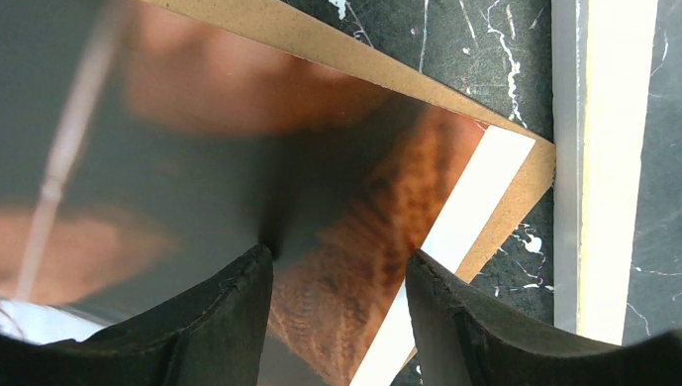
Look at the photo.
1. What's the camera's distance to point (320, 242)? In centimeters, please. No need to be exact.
15 centimeters
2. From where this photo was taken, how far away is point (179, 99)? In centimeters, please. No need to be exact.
13 centimeters
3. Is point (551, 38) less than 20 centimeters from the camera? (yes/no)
yes
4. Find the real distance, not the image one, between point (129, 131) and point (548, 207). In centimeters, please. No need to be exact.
14 centimeters
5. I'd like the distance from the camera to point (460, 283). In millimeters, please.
106 millimeters
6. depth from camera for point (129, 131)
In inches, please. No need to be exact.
5 inches
